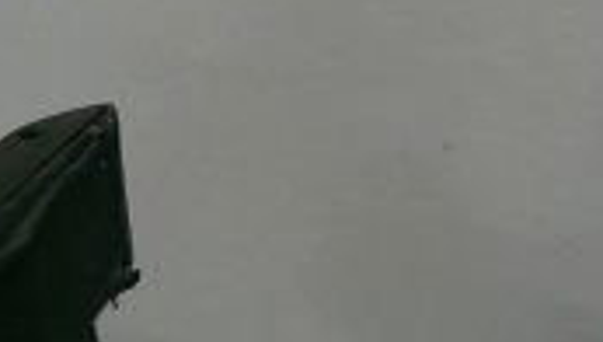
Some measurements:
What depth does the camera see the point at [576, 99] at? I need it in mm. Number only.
150
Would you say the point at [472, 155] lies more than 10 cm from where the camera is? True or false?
True
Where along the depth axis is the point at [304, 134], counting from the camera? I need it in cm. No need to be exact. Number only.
15
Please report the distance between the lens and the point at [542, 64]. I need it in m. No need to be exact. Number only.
0.15
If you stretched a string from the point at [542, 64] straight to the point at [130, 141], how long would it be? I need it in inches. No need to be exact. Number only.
3
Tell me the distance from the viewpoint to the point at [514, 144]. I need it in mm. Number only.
147
